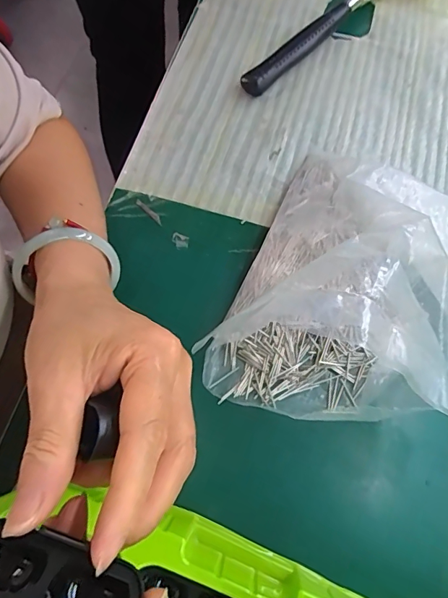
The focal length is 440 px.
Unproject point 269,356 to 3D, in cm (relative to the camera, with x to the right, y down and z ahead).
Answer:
(3.2, 3.7, 29.4)

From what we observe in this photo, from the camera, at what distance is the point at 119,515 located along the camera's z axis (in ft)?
0.508

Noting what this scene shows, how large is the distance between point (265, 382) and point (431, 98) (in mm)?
296

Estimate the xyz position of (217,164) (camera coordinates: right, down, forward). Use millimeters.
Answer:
(-3, -111, 349)

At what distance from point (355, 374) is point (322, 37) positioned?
30.8 cm

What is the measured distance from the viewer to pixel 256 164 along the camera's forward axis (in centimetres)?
34.9

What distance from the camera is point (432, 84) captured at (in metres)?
0.377

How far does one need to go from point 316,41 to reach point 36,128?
0.828 feet

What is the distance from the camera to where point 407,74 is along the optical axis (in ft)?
1.262

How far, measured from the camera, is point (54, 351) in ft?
0.646

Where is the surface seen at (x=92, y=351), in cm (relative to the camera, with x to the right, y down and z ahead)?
(-5.6, 2.1, 19.3)

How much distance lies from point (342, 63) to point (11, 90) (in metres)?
0.284

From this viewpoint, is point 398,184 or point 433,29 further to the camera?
point 433,29

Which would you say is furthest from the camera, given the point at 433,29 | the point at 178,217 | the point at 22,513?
the point at 433,29

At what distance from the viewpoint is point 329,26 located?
0.382 m

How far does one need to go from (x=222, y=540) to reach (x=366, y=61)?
0.412 meters

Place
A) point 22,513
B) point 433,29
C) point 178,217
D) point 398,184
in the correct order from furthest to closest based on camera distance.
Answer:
point 433,29, point 178,217, point 398,184, point 22,513

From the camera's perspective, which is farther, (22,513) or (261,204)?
(261,204)

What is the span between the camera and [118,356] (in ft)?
0.622

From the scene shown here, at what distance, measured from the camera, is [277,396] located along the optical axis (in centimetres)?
28.5

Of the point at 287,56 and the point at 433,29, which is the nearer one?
the point at 287,56

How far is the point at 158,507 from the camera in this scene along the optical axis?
0.175 metres

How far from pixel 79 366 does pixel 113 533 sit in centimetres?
6.7
